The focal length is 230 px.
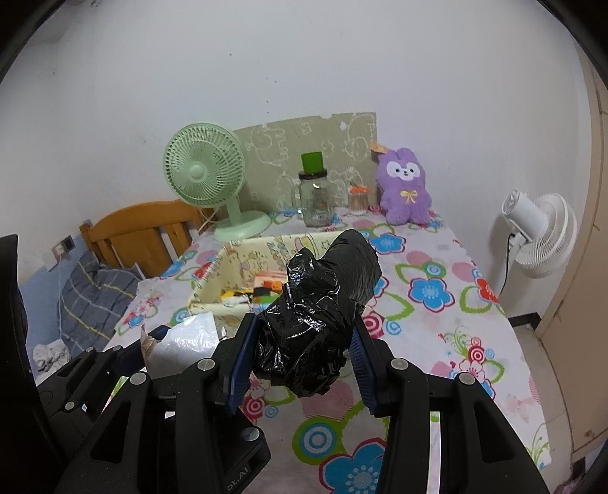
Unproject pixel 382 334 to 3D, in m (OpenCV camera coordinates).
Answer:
(0.110, 0.102, 0.296)

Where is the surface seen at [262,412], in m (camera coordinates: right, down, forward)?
(-0.046, 0.176, 0.227)

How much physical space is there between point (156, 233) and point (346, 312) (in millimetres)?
986

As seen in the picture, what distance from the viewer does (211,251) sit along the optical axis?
0.587 meters

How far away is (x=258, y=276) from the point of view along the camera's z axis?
0.322m

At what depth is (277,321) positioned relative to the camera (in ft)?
0.334

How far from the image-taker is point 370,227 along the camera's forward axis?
565mm

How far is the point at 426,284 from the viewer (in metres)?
0.360

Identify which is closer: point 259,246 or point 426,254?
point 259,246

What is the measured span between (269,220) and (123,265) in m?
0.926

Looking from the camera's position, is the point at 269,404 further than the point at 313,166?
No

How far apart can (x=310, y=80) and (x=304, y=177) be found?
30.2cm

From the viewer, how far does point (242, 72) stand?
1.668ft

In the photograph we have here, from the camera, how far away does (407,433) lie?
0.044 m

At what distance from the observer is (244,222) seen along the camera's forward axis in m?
0.658

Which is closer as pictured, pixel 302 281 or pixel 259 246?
pixel 302 281

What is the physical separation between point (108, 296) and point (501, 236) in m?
1.613

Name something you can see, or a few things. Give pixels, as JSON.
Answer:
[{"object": "white fan", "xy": [539, 236]}]
